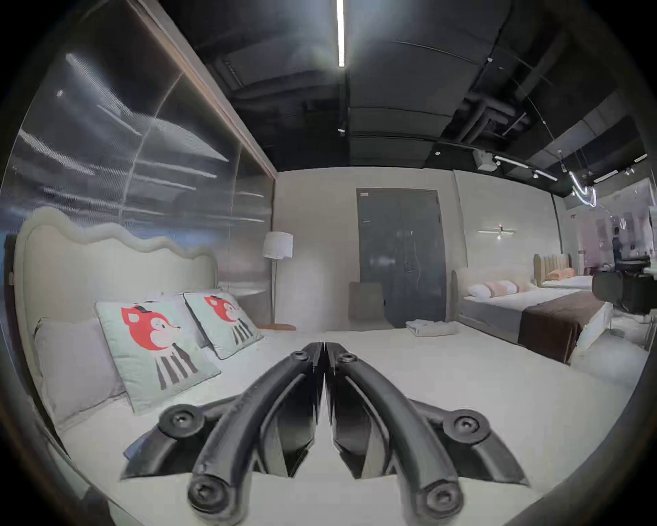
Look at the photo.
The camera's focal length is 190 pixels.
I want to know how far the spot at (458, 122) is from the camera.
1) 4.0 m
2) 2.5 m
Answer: 2
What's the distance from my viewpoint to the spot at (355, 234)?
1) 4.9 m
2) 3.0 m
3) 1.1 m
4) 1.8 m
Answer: 2
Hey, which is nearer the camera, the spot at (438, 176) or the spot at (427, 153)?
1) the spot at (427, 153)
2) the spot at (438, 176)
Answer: 1
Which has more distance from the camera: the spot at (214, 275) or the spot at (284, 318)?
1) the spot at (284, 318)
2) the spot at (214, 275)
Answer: 1
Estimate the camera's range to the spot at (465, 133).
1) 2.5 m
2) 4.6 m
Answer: 1
